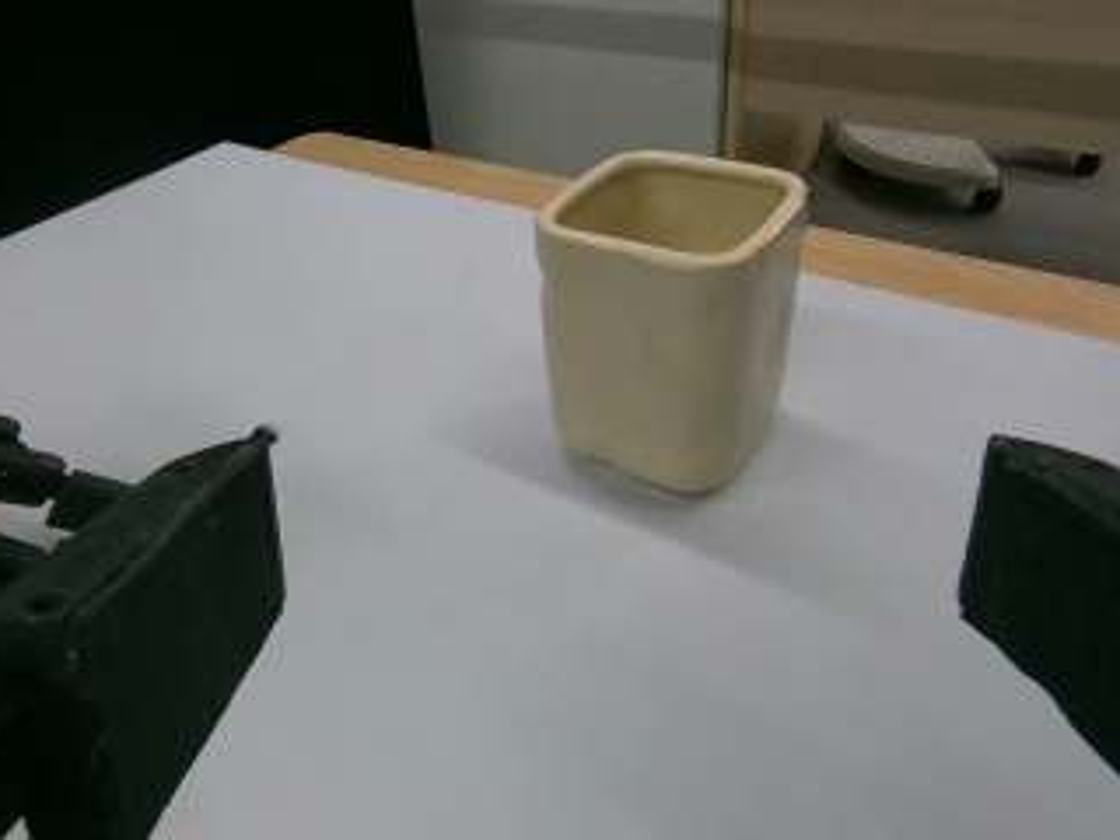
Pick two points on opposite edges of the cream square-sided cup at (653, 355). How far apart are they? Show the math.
Real size ≈ 12.8 cm
Edge pixels: (637, 476), (680, 154)
Apparent size = √((680 − 637)² + (476 − 154)²) = 325 px
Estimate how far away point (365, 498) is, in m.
0.320
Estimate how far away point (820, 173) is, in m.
1.948
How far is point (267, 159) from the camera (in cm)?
64.2
